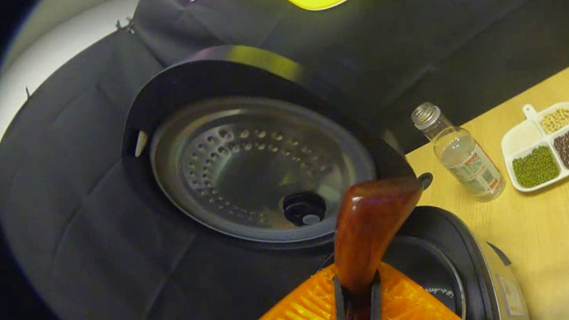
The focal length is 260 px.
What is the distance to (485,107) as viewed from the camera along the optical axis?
0.47 meters

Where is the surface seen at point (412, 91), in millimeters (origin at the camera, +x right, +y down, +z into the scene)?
(315, -202, 555)

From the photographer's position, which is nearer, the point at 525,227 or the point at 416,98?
the point at 525,227

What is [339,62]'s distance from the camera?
0.60 m

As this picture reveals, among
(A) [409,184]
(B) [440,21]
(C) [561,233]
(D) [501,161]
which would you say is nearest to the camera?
(A) [409,184]

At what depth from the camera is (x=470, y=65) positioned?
432 mm

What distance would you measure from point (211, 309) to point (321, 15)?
39.97 inches

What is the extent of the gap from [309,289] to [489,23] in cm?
65.0

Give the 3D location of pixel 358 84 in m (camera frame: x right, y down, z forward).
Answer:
(0.187, -0.229, 0.617)

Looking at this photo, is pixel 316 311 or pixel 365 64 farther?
pixel 365 64

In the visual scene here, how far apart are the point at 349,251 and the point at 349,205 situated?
1.02 inches

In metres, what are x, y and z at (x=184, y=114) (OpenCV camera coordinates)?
(-0.071, -0.034, 0.159)

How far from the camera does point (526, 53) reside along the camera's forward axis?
12.59 inches

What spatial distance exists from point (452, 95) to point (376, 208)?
601mm

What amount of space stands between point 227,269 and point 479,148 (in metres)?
0.79

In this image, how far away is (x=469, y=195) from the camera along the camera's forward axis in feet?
1.12

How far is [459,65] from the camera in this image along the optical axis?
44.8 centimetres

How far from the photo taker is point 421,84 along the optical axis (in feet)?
1.74

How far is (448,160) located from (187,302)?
0.83 m

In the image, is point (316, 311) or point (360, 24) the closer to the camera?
point (316, 311)

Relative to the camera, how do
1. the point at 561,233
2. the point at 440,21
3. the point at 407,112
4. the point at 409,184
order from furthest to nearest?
the point at 407,112
the point at 440,21
the point at 561,233
the point at 409,184

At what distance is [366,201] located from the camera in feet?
0.28

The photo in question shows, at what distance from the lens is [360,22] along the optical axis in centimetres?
51.1
